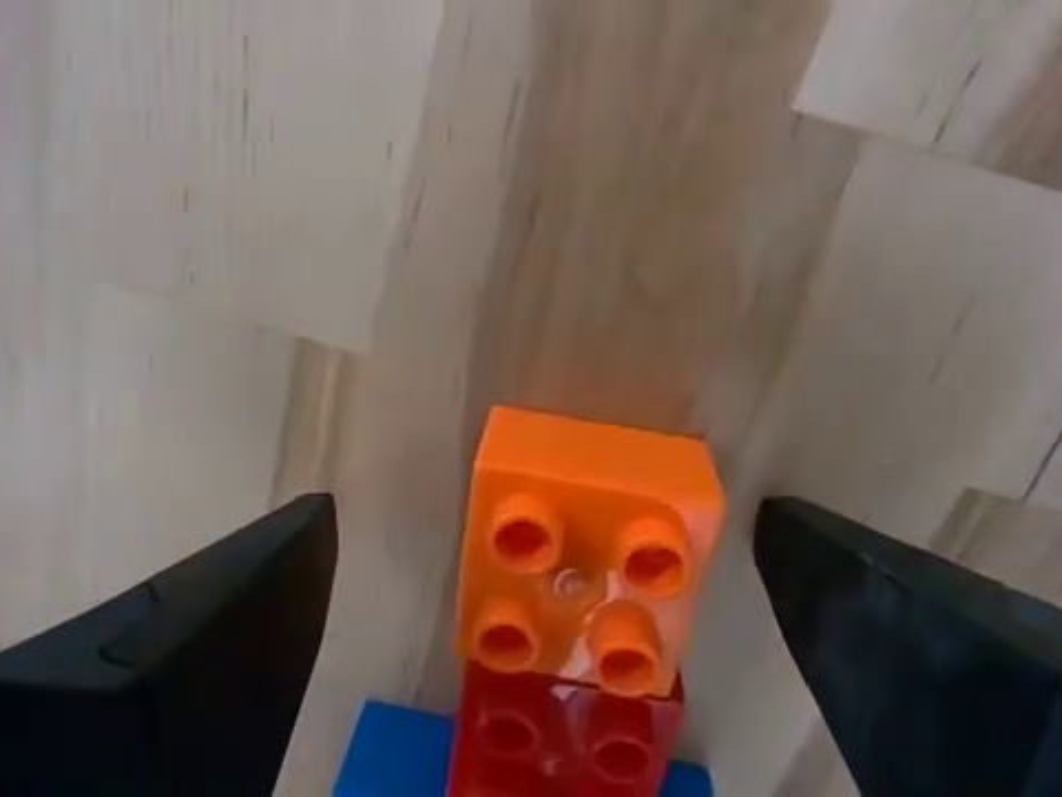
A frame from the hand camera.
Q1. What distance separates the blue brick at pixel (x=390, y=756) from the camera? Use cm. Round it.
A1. about 12 cm

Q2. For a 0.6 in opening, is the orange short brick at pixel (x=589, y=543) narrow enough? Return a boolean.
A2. false

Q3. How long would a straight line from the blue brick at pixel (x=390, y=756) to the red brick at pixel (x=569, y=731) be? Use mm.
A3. about 39 mm

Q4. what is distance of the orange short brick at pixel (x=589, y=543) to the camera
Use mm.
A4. about 90 mm

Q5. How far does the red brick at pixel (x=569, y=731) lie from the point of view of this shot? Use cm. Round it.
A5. about 10 cm

